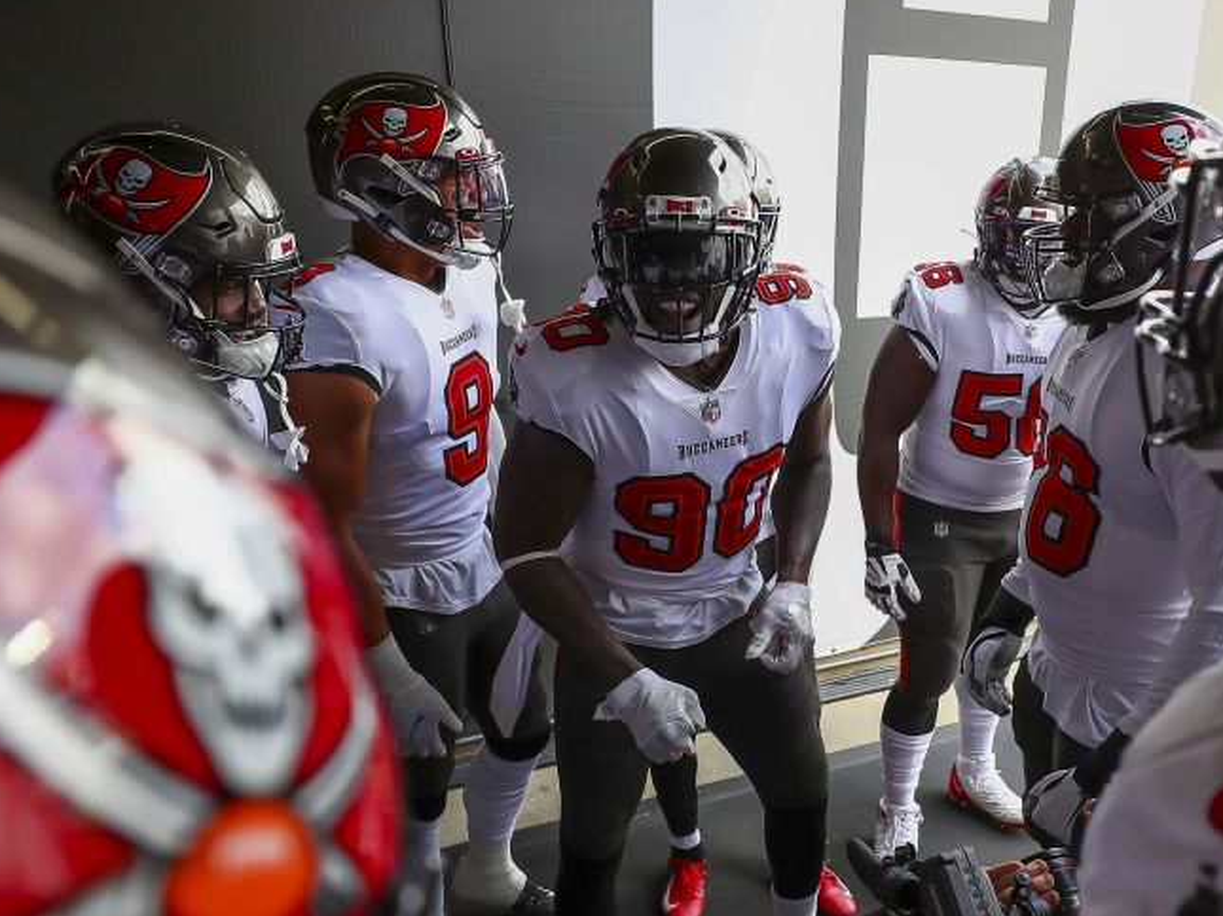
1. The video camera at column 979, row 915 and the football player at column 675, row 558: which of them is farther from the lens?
the football player
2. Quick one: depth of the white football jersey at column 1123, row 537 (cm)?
211 cm
